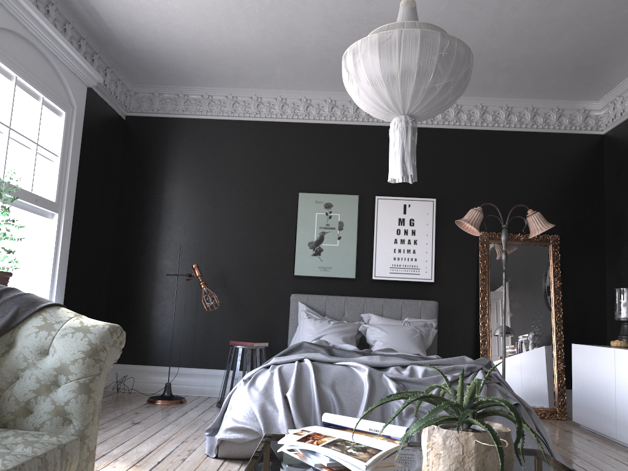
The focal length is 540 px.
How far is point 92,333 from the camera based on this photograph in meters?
2.76

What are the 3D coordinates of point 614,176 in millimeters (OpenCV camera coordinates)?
(3654, -853, 6619)

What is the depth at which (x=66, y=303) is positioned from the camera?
5797 mm

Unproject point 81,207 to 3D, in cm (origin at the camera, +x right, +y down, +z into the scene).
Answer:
(-258, -43, 604)

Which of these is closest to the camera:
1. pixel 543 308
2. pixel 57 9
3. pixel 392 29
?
pixel 392 29

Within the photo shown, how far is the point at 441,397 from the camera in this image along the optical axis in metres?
1.50

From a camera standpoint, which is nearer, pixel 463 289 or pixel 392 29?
pixel 392 29

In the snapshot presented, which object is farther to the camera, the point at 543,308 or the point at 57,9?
the point at 543,308

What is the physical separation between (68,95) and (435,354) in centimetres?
492

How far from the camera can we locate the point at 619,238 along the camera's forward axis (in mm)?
6438

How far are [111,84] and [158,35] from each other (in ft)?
3.78

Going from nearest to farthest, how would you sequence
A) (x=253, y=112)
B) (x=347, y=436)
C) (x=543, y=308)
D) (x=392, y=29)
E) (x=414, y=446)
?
1. (x=347, y=436)
2. (x=414, y=446)
3. (x=392, y=29)
4. (x=543, y=308)
5. (x=253, y=112)

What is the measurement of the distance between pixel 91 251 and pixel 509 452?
580cm

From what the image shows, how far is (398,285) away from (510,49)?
2.93m

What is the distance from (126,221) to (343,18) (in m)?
3.70

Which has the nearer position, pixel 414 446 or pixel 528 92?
pixel 414 446

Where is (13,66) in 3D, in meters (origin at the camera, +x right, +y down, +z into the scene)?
(-2.48, -1.48, 4.48)

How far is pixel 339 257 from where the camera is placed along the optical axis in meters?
6.77

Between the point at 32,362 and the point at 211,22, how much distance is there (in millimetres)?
3978

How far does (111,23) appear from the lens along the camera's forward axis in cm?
558

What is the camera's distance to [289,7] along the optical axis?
512 centimetres

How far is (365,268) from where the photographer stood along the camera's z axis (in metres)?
6.80

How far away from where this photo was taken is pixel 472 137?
22.9ft
